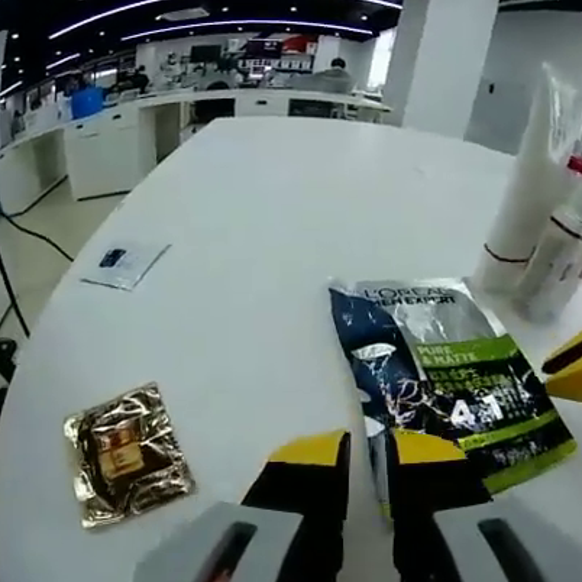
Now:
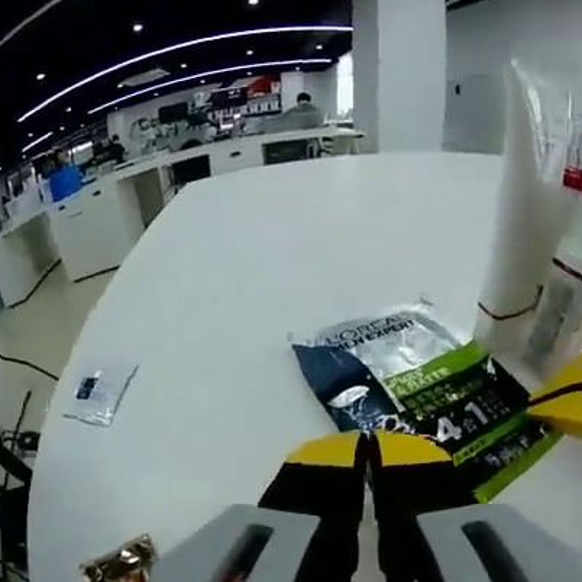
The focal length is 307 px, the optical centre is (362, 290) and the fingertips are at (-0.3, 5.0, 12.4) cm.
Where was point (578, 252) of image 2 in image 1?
[571, 214]
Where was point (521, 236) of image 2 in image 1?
[527, 198]
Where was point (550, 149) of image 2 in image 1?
[562, 138]
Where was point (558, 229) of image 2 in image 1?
[558, 198]
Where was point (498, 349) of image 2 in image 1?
[494, 288]
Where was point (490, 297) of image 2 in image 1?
[494, 240]
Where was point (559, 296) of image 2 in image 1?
[550, 249]
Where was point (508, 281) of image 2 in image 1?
[512, 231]
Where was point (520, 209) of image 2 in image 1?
[529, 177]
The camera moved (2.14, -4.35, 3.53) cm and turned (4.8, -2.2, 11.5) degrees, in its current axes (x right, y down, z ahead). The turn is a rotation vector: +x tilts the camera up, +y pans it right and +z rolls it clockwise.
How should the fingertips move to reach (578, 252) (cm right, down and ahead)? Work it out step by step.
Match in image 1: (571, 214)
Lens distortion: too large to triangulate
Depth ≈ 13.1 cm
Right of the camera ≈ 11.3 cm
Down from the camera ≈ -2.0 cm
From the fingertips = (right, down, depth) − fingertips = (11.3, -2.0, 13.1) − (-0.3, 5.0, 12.4) = (11.6, -7.0, 0.7) cm
Between the fingers? no
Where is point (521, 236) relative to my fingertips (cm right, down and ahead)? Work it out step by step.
Match in image 1: (527, 198)
Lens distortion: too large to triangulate
Depth ≈ 15.1 cm
Right of the camera ≈ 8.8 cm
Down from the camera ≈ -3.0 cm
From the fingertips = (right, down, depth) − fingertips = (8.8, -3.0, 15.1) − (-0.3, 5.0, 12.4) = (9.1, -8.0, 2.7) cm
Between the fingers? no
